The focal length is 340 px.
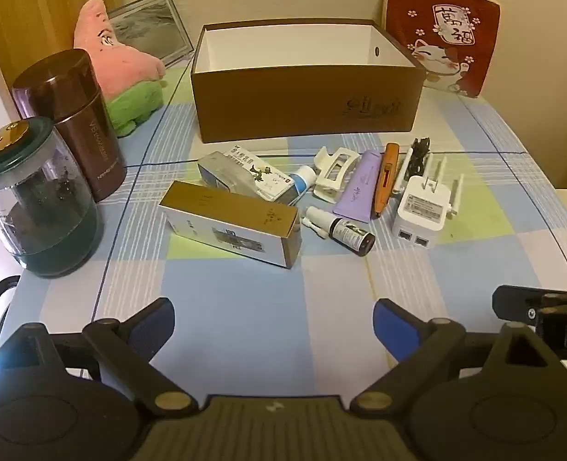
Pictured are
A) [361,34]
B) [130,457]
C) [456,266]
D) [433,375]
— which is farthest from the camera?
[361,34]

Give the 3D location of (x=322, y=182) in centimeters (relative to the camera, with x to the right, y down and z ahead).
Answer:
(4.7, -5.7, 40.8)

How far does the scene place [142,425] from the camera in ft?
0.173

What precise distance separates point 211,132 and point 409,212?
0.299 metres

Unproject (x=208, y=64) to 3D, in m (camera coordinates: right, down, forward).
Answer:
(-0.145, -0.323, 0.603)

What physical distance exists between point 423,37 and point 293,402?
696mm

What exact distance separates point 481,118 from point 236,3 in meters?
0.601

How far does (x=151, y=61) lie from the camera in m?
0.508

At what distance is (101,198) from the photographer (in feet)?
1.379

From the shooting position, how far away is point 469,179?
0.453m

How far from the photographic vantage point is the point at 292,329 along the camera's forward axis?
31.1 cm

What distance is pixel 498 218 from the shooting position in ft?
1.325

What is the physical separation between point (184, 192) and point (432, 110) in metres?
0.484

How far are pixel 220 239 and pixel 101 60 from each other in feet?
1.160

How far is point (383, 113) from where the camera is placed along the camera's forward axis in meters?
0.487

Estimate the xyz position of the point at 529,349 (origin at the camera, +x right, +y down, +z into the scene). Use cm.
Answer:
(6.7, 3.3, 7.2)

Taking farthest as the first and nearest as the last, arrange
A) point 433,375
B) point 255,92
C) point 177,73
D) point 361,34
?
point 177,73
point 361,34
point 255,92
point 433,375

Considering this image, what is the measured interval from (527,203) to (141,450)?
0.548 metres

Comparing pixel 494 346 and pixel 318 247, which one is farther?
pixel 318 247

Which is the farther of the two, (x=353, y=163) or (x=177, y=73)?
(x=177, y=73)

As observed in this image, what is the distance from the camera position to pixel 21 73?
297 mm

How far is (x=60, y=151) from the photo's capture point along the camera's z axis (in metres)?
0.279

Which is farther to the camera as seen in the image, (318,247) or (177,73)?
(177,73)
